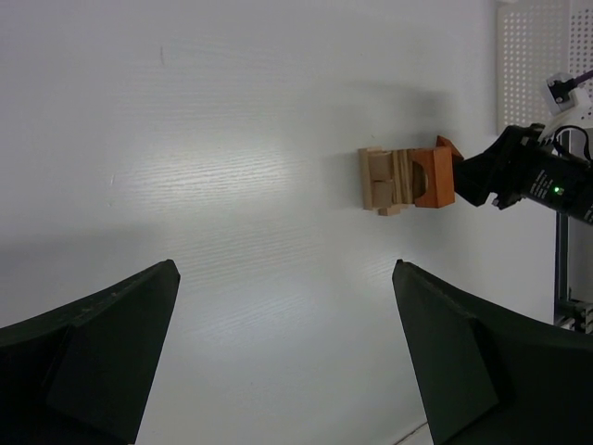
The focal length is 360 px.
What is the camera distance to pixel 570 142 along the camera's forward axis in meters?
0.400

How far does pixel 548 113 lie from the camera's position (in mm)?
534

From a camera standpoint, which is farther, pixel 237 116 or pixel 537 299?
pixel 537 299

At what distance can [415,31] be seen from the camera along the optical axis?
0.471 metres

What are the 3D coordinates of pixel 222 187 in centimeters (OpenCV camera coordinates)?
(-7.3, -3.4, 34.6)

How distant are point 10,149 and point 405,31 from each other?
442 millimetres

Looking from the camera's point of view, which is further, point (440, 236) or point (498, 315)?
point (440, 236)

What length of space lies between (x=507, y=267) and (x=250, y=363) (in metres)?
0.516

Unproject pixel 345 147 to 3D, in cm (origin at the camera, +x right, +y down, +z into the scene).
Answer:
(5.3, -8.8, 42.3)

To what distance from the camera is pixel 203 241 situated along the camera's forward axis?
1.116ft

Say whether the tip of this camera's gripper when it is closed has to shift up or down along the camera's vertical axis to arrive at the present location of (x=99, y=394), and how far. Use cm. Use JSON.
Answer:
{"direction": "down", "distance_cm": 2.5}

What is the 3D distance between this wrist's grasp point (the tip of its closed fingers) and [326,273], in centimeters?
28.2

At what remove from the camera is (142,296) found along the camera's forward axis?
0.115 meters

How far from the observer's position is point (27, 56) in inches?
10.12

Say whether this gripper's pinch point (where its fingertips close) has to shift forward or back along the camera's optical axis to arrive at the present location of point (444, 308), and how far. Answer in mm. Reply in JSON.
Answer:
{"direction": "back", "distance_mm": 54}

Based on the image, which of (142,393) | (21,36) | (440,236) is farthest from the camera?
(440,236)

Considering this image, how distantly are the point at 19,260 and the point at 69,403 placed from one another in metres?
0.243

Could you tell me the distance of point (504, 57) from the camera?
0.571 m

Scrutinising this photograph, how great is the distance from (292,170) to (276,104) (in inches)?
2.71

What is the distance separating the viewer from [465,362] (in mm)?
84

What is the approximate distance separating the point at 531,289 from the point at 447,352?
76.1 cm

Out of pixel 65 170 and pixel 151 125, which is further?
pixel 151 125

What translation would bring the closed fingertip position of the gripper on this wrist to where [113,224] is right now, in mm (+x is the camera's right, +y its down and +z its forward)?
(-147, -17, 148)

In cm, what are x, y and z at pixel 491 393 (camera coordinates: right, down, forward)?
(3.9, 3.5, 7.3)

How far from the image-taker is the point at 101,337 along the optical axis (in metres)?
0.092

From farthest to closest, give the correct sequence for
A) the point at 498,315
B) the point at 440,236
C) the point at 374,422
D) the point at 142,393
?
the point at 440,236
the point at 374,422
the point at 142,393
the point at 498,315

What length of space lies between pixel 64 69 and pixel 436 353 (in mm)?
312
